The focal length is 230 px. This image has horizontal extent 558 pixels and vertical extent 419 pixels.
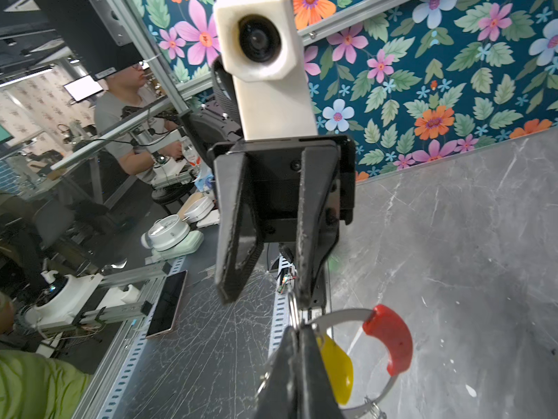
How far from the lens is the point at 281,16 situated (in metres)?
0.106

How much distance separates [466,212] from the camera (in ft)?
1.579

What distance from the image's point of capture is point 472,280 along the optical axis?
0.393m

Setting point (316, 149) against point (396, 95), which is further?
point (396, 95)

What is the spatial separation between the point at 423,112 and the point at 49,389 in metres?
1.276

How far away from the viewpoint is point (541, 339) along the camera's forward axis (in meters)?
0.308

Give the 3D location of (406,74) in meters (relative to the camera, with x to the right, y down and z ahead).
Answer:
(0.321, -0.318, 0.559)

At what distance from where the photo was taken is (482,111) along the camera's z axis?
1.925ft

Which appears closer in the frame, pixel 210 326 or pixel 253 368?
pixel 253 368

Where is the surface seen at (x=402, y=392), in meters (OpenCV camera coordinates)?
(0.182, 0.253, 0.340)

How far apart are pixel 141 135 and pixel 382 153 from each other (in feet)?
2.478

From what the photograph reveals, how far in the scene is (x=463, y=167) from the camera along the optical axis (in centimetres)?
56.5

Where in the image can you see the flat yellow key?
(339, 366)

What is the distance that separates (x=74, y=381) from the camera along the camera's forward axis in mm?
787

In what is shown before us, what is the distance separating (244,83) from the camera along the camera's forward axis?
0.154 metres

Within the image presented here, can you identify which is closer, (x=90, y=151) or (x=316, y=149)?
(x=316, y=149)

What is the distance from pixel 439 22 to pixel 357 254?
52.0 centimetres

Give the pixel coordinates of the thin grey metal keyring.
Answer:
(341, 314)

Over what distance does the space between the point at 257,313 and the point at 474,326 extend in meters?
0.397
